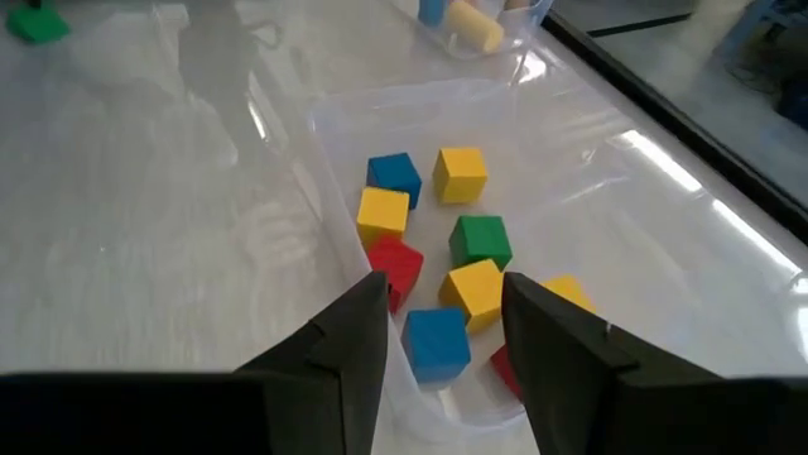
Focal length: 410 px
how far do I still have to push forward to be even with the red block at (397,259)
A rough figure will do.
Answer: Around 12 centimeters to go.
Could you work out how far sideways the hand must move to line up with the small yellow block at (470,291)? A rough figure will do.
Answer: My estimate is 3 centimeters right.
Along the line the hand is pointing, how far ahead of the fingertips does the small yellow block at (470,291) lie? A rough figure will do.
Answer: 11 centimeters.
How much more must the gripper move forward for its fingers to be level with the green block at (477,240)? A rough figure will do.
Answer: 14 centimeters or so.
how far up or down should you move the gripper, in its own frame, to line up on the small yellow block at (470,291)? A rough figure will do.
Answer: Go 6 centimeters down.
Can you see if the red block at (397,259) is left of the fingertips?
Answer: Yes
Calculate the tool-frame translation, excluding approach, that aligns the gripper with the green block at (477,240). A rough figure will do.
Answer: The gripper should go 3 centimeters right and 4 centimeters down.
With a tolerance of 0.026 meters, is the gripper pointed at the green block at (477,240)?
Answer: No
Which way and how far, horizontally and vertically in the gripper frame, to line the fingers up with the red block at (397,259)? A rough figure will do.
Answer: The alignment correction needed for the red block at (397,259) in the end effector's frame is 1 centimeter left and 4 centimeters down.
